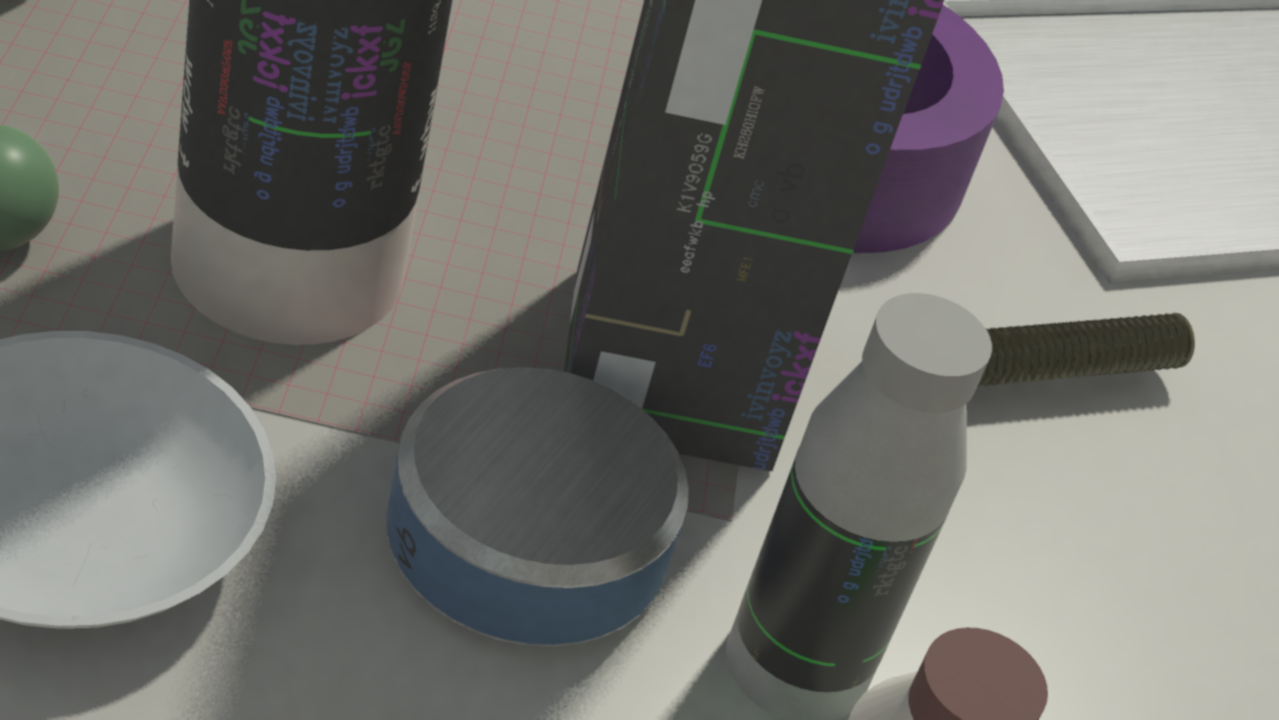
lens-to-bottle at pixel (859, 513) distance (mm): 540
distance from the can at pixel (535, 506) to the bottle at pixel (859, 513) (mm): 99
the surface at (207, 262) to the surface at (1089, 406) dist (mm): 302
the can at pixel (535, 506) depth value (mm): 588
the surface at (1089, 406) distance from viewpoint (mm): 724
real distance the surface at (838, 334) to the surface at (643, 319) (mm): 119
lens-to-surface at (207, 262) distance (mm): 651
